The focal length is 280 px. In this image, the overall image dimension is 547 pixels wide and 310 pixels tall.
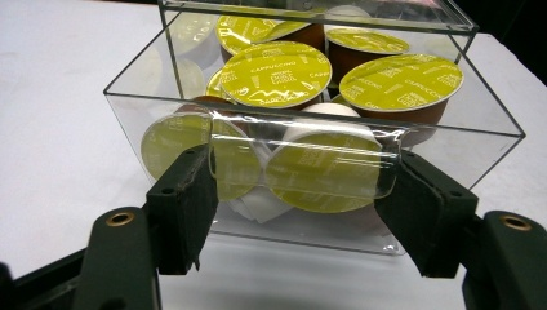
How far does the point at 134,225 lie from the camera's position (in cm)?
6.3

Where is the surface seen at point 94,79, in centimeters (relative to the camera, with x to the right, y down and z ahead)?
(-18.5, -7.8, 29.0)

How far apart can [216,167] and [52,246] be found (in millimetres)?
148

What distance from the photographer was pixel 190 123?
0.293 feet

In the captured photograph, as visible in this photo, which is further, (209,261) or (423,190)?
(209,261)

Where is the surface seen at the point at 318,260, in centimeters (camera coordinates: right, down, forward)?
(2.7, 6.3, 16.6)

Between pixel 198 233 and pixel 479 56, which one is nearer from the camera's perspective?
pixel 198 233

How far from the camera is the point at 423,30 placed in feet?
0.440

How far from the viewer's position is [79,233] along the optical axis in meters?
0.172

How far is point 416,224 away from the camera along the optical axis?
0.253 feet

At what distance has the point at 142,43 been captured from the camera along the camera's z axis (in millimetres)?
351

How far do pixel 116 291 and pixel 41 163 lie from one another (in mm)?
219

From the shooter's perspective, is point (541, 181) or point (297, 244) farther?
point (541, 181)

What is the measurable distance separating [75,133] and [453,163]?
0.265 meters

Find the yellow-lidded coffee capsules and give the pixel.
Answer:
[276,72]

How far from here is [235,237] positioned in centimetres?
17.4

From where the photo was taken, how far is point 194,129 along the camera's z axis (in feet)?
0.295

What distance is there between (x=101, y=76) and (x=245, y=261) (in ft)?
0.832
